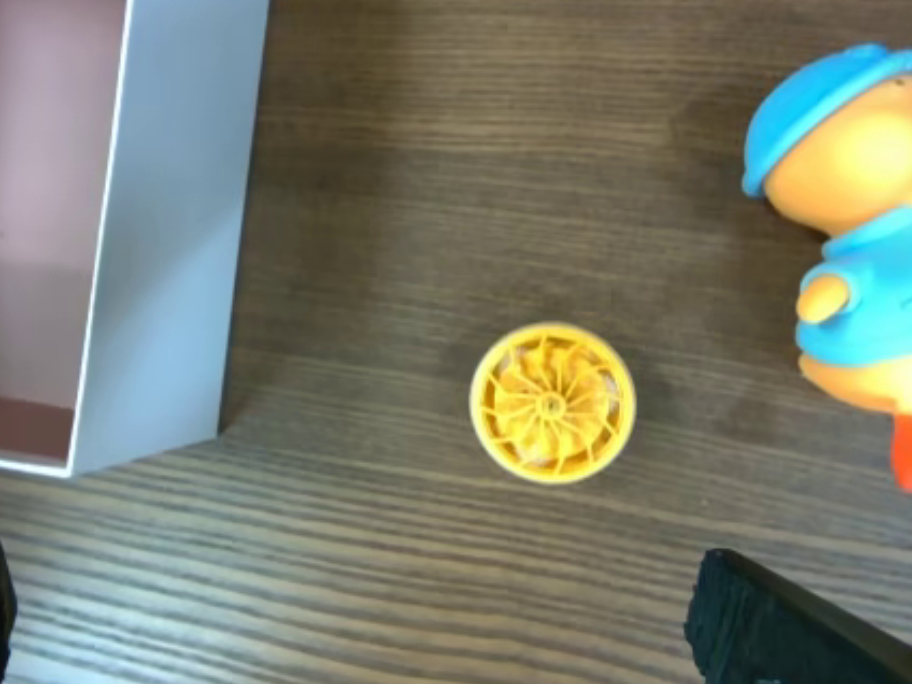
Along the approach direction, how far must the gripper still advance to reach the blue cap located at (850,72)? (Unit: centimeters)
Approximately 13.0 cm.
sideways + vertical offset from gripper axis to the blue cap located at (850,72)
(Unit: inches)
Move 5.2 in right and 2.1 in up.
